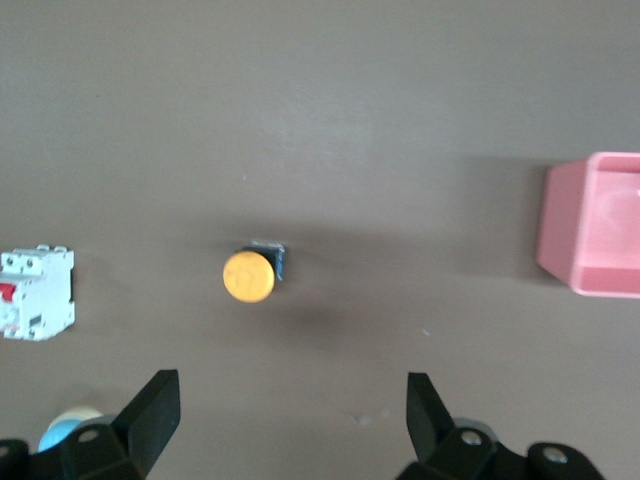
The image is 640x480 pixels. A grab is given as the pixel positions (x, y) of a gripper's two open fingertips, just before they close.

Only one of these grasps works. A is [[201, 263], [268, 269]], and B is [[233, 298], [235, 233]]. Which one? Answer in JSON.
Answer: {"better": "B", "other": "finger_hits_object"}

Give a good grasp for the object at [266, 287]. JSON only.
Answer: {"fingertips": [[227, 244], [283, 292]]}

